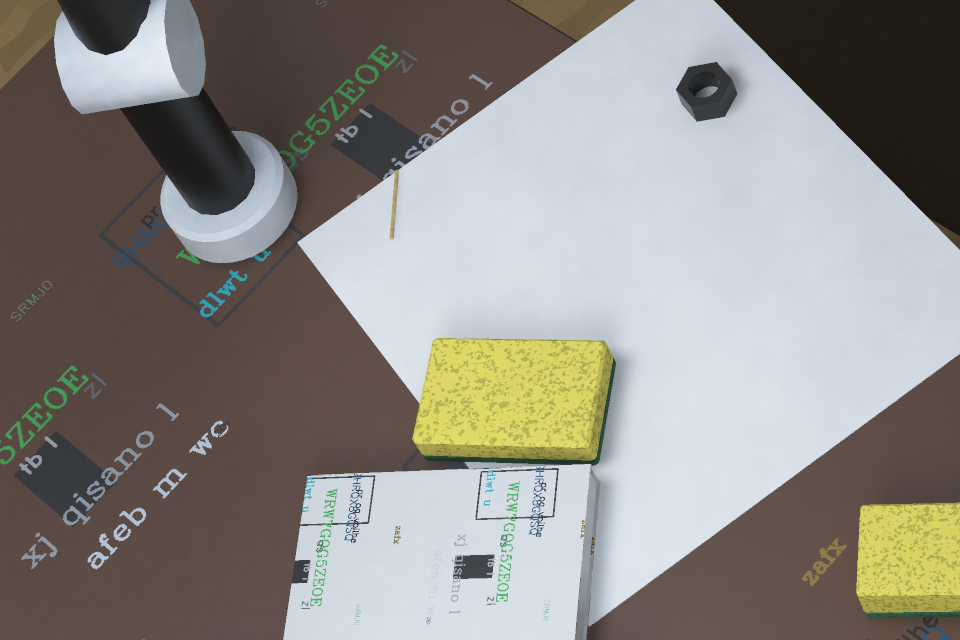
Please report the distance between the lens and the sponge @ (x=515, y=401). Give it in m.
Roughly 1.6m.
Length of the straight line joining the sponge @ (x=515, y=401) and the point at (x=405, y=555) in m?
Roughly 0.1m.
Which has more distance from the camera: the point at (x=438, y=497) or the point at (x=757, y=23)?
The point at (x=757, y=23).
distance from camera to the nut @ (x=704, y=80) in m?
Roughly 1.7m.
What depth does the camera see the point at (x=405, y=555) at in m?
Roughly 1.6m.
Which of the point at (x=707, y=236) and the point at (x=51, y=2) is at the front, depth-wise?
The point at (x=707, y=236).
